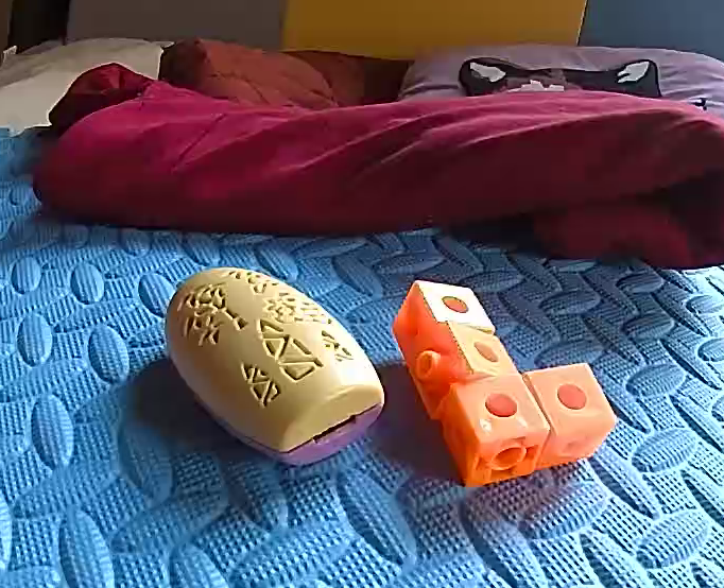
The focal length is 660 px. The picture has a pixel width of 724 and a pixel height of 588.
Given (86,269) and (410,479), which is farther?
(86,269)

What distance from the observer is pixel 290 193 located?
25.8 centimetres

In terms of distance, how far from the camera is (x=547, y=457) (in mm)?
160

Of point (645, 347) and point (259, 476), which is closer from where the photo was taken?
point (259, 476)

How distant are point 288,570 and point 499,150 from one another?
17.0cm

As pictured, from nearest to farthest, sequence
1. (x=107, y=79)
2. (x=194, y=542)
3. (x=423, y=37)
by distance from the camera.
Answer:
(x=194, y=542)
(x=107, y=79)
(x=423, y=37)

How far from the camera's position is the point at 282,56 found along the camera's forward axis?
2.020 feet

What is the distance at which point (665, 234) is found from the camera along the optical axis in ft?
0.810

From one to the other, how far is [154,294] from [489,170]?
128 mm

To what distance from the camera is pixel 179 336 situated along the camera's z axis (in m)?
0.171

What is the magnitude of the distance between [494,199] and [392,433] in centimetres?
11.4

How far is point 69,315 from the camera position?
0.697 ft

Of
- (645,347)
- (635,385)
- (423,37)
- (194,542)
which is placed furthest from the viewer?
(423,37)

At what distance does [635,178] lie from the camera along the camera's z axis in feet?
0.763

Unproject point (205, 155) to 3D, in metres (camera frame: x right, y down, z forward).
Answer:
(-0.064, -0.060, 0.264)

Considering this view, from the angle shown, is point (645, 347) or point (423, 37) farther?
point (423, 37)

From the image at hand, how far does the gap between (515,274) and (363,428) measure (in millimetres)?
116

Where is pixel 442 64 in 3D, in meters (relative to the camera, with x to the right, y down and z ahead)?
(0.083, -0.272, 0.725)

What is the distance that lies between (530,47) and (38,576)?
74.1 cm

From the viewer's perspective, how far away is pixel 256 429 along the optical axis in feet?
0.486

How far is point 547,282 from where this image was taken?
0.251 meters

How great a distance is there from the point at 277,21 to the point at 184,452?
805 millimetres

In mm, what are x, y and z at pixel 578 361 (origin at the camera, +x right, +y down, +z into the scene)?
(72, 21, 209)
